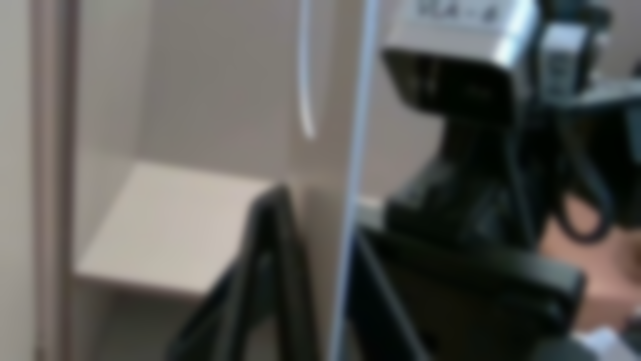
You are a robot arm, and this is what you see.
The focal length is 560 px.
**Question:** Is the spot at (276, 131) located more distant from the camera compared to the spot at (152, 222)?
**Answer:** Yes.

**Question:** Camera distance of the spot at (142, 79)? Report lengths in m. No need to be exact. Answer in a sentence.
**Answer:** I'd estimate 1.2 meters.

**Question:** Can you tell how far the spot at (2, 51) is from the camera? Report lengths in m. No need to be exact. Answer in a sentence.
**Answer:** Its depth is about 0.6 meters.

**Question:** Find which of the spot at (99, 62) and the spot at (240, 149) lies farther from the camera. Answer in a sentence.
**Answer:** The more distant is the spot at (240, 149).

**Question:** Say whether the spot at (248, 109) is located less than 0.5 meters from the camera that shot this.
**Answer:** No.

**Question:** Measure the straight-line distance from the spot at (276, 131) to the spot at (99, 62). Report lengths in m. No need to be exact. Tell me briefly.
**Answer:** approx 0.5 meters

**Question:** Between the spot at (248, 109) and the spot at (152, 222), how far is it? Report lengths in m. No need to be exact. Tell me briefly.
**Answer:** Around 0.4 meters.

